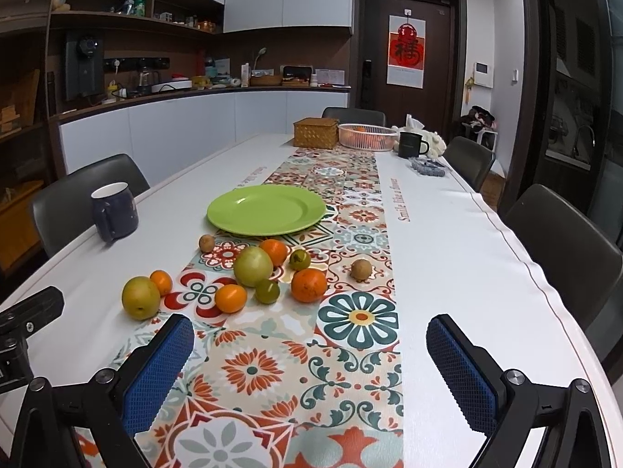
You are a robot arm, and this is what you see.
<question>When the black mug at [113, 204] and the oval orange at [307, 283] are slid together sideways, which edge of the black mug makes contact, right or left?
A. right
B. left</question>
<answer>A.</answer>
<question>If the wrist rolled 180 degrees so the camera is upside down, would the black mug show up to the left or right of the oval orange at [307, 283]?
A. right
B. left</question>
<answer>A.</answer>
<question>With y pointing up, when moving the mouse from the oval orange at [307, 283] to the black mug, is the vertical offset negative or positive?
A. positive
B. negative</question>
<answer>A.</answer>
